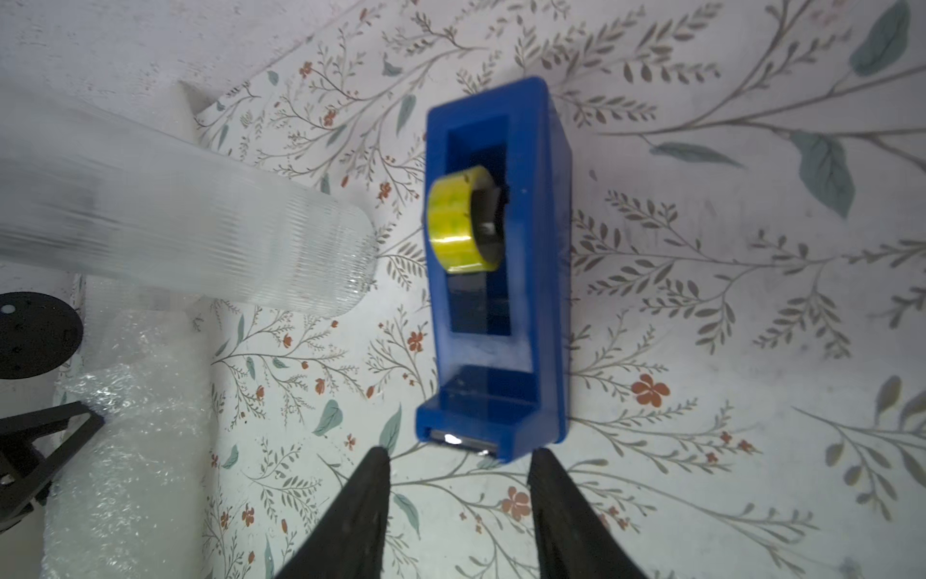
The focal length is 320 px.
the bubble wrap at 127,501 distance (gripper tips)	32.8 cm.
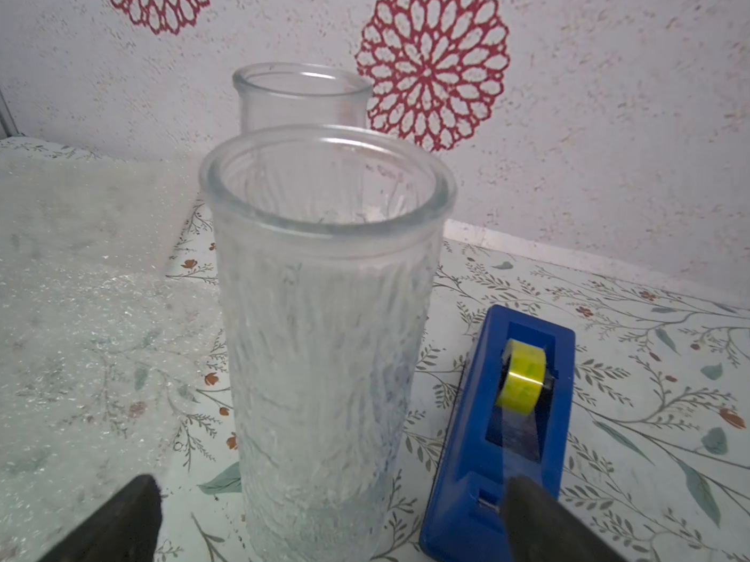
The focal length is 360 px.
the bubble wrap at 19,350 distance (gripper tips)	32.8 cm.
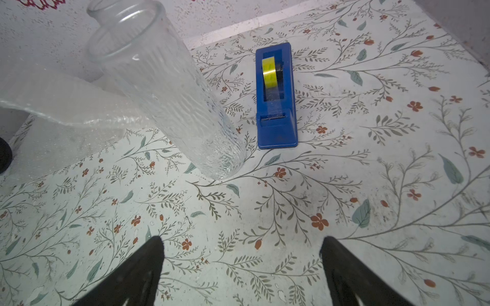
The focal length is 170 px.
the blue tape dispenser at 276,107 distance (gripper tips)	16.9 cm.
